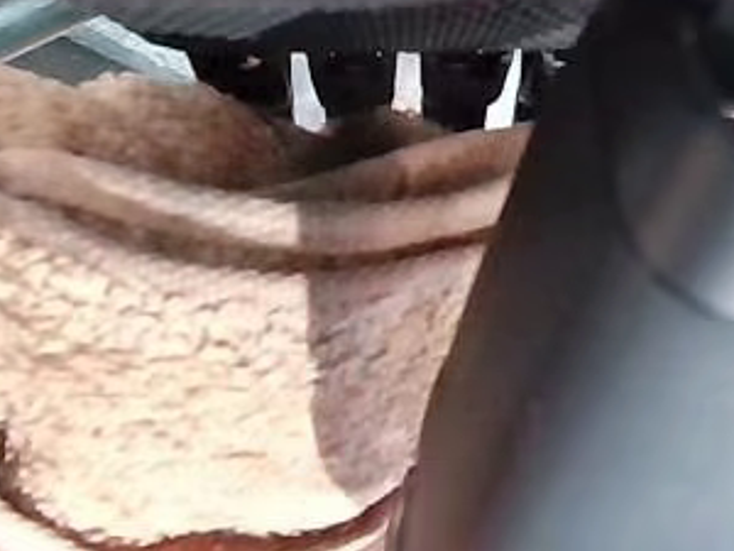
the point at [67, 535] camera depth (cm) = 11
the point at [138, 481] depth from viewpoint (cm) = 10
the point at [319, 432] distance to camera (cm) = 10
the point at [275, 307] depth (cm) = 9
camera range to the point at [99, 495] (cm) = 10
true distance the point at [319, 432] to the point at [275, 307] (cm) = 2
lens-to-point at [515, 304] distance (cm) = 6
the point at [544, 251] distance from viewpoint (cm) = 6
